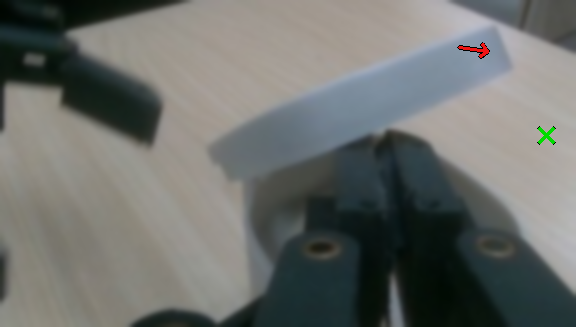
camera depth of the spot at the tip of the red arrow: 92 millimetres
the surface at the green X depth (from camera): 334 millimetres
